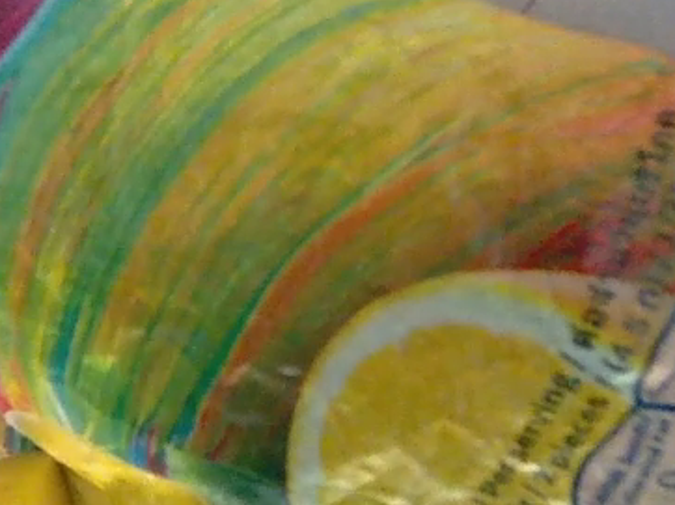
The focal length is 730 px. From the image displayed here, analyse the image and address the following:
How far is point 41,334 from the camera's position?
6.0cm

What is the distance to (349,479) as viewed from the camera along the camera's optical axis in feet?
0.18

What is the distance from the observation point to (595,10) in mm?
56

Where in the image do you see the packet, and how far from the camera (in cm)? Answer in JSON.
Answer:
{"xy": [316, 213], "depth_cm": 5.0}

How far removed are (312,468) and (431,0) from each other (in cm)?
3.5

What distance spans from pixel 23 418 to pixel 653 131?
0.195ft

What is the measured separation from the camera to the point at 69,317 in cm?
5.8

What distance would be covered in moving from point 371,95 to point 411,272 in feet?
0.04

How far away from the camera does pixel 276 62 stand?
1.95 inches

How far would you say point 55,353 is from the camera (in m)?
0.06

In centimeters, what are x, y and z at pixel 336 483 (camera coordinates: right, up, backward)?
(0.0, -1.7, -5.6)

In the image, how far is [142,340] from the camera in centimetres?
5.6

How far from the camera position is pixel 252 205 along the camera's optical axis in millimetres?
51

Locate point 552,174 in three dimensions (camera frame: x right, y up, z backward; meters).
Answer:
(0.014, 0.005, -0.048)

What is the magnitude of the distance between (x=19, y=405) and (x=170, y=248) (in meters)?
0.03
